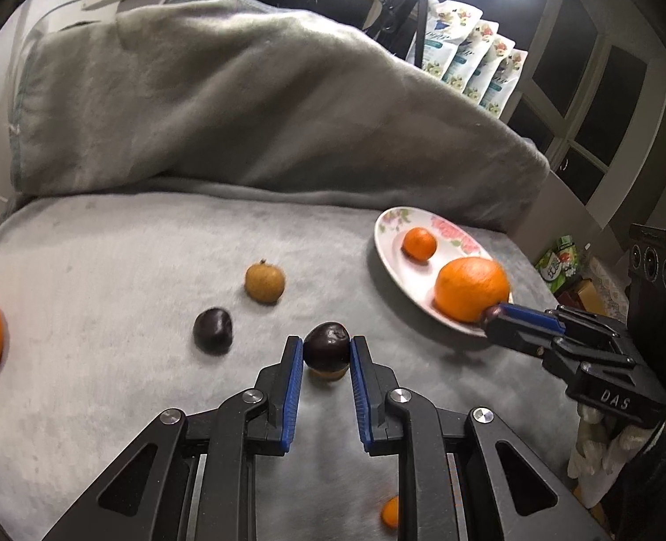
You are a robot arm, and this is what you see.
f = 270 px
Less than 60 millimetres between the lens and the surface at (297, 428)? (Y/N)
N
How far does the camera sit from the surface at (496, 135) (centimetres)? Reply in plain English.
Looking through the camera, the surface at (496, 135) is about 31.6 centimetres away.
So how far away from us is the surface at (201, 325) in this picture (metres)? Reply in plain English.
The distance from the camera to the surface at (201, 325) is 0.146 metres.
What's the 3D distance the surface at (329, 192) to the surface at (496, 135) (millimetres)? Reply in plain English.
In the real scene, the surface at (329, 192) and the surface at (496, 135) are separated by 270 millimetres, point to point.
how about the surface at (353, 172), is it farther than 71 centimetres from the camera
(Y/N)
N
